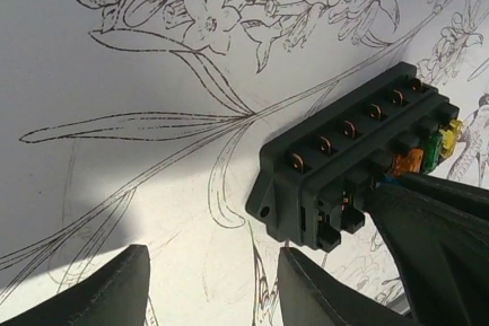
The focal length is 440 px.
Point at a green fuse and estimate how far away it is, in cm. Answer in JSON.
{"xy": [431, 146], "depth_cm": 19.4}
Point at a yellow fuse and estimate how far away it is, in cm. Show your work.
Location: (451, 132)
Endpoints: (441, 156), (453, 120)
Size in pixels = √((453 − 441)² + (156 − 120)²) = 38 px
Physical size ≈ 1.7 cm
Distance from the camera = focal length × physical size ÷ size in pixels = 440 × 1.7 ÷ 38 = 19.7 cm
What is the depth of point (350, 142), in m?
0.18
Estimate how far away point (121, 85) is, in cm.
12.5
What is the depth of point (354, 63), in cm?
18.8
